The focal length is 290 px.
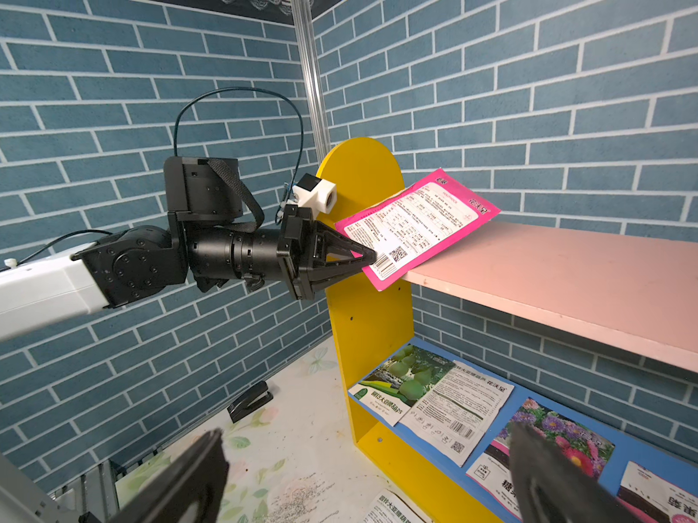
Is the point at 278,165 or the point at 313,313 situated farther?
the point at 313,313

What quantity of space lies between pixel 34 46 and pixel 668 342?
0.859 metres

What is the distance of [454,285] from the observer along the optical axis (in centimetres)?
28.0

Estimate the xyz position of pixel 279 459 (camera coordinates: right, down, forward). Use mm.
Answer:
(-141, 380, 597)

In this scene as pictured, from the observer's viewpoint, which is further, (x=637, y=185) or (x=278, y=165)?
(x=278, y=165)

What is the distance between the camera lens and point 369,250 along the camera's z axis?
1.121ft

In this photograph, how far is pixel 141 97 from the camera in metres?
0.602

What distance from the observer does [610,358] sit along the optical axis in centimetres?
52.8

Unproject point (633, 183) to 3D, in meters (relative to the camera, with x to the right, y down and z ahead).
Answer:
(0.434, -0.111, 0.435)

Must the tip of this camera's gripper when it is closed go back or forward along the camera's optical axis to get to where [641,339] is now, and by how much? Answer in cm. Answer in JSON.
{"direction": "forward", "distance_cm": 9.0}

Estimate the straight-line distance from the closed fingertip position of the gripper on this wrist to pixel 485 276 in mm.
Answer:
235

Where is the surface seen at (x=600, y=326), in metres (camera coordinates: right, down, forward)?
(0.176, 0.042, 0.198)

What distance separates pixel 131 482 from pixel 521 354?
875mm

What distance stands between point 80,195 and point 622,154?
91.9 centimetres

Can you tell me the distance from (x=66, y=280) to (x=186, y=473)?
296 millimetres

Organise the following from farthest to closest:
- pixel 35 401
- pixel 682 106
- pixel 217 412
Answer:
1. pixel 217 412
2. pixel 35 401
3. pixel 682 106

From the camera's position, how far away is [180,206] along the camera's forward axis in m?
0.307

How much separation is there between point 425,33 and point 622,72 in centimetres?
33.9

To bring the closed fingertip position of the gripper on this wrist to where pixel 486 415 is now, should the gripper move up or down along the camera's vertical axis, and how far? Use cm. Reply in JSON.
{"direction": "down", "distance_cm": 17.1}

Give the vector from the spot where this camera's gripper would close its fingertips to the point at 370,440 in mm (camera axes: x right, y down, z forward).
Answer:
(40, 290, 499)

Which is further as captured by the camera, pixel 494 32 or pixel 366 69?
pixel 366 69

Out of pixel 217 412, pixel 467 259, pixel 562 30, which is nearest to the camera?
pixel 467 259

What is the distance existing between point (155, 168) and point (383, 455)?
716 mm

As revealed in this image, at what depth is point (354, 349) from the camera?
53.2 centimetres

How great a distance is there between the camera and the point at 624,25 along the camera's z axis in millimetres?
392

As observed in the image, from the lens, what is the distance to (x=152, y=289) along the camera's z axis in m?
0.305

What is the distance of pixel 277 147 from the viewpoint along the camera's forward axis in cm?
80.7
